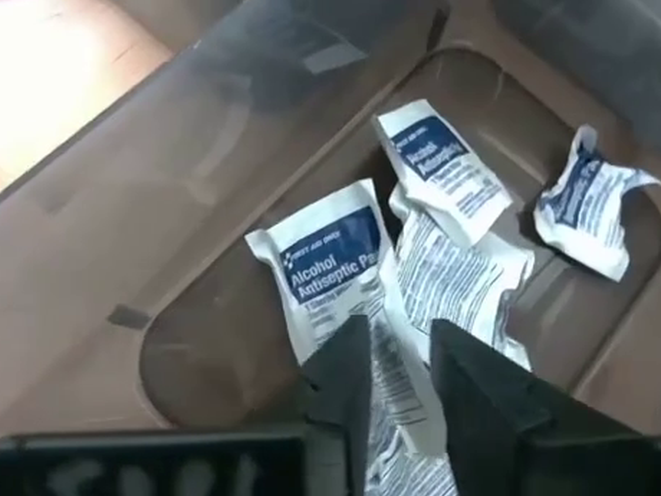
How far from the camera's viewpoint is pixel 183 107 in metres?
0.17

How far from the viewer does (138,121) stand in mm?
168

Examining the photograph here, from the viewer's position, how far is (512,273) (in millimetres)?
139

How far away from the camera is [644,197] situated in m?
0.17

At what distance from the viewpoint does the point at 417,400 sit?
12.4 cm

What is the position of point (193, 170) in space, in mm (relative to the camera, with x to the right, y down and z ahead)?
(-47, -27, 165)

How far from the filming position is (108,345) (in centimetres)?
14.9

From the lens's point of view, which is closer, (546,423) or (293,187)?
(546,423)

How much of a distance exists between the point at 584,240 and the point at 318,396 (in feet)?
0.45

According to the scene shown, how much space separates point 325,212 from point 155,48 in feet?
0.30

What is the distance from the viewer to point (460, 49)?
7.20 inches

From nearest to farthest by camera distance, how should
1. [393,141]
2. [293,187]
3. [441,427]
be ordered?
[441,427], [393,141], [293,187]

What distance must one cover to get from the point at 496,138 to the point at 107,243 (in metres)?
0.14

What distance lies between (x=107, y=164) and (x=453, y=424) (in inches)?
5.54

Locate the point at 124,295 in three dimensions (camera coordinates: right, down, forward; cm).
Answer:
(-6.6, 1.5, 15.3)

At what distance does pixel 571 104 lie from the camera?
0.583 feet

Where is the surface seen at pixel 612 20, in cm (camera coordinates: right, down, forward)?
(9.2, -7.4, 14.6)

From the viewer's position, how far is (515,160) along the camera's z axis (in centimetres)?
17.4

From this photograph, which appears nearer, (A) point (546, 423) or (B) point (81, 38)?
(A) point (546, 423)

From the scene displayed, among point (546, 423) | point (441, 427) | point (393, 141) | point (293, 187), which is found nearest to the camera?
point (546, 423)

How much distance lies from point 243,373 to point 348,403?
3.64 inches

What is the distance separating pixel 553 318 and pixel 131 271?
14.5cm

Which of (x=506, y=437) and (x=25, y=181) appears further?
(x=25, y=181)
